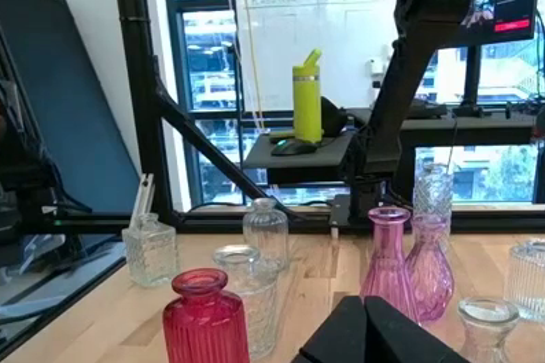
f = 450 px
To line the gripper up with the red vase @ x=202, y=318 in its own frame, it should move 8.6 centimetres left and 8.6 centimetres down.
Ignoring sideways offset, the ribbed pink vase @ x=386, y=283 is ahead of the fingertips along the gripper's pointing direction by 25.0 centimetres.
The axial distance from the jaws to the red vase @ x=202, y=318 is 14.3 centimetres.
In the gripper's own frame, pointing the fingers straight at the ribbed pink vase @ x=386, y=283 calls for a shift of 4.2 centimetres right and 11.6 centimetres down.
